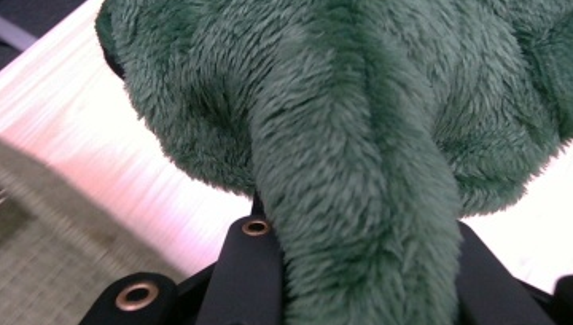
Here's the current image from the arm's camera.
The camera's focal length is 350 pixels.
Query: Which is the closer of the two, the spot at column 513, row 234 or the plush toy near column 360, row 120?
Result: The plush toy near column 360, row 120
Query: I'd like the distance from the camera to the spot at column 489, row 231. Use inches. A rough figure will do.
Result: Roughly 11 in
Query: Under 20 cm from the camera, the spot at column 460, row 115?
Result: Yes
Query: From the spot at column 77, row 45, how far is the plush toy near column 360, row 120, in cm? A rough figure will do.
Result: Roughly 43 cm
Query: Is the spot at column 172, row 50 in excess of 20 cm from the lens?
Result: No
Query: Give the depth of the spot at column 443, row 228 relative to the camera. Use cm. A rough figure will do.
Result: Roughly 6 cm
